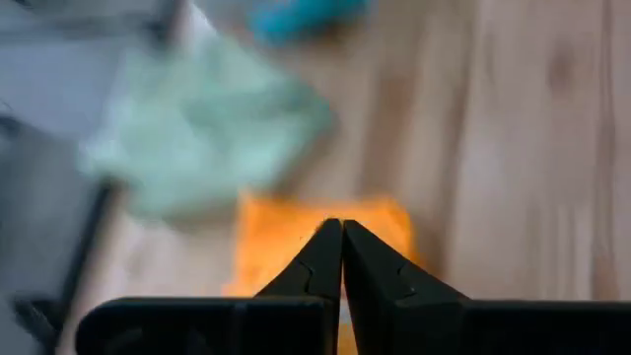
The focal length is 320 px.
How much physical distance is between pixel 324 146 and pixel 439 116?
11.1cm

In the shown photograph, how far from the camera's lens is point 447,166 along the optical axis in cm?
27.2

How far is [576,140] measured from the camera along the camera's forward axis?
0.239 m

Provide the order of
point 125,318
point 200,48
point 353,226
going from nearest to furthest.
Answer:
point 125,318 < point 353,226 < point 200,48

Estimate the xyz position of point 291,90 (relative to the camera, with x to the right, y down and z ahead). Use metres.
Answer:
(-0.029, -0.099, 0.350)

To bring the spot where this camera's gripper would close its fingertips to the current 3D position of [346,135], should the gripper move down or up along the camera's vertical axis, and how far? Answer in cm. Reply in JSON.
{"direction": "up", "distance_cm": 6.4}

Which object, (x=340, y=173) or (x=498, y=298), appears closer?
(x=498, y=298)

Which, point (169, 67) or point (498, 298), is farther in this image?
point (169, 67)

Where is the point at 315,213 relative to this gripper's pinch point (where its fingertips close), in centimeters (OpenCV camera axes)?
(-1.2, 1.1, 18.7)

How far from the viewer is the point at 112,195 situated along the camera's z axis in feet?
1.404

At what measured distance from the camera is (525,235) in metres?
0.236

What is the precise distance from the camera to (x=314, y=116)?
327 millimetres

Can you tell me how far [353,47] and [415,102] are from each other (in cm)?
9.8

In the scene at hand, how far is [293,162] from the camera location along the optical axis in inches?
13.02

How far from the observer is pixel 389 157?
294 mm

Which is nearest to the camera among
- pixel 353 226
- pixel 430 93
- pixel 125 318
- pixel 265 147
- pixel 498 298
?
pixel 125 318

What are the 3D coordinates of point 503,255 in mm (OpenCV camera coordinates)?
(140, 57, 238)

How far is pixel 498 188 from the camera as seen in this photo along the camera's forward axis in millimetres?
252

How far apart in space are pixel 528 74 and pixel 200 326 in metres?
0.318

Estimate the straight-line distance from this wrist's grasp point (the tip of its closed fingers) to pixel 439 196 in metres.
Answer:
0.183

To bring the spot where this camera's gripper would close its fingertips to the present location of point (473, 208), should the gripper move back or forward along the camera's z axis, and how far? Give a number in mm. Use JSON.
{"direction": "forward", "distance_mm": 146}

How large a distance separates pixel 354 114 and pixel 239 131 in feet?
0.426

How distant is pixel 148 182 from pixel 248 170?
0.132 metres

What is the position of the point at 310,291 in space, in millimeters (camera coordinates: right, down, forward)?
(-1, 21, 61)

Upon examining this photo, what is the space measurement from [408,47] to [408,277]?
0.304m

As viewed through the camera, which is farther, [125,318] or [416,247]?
[416,247]

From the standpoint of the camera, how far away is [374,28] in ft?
1.117
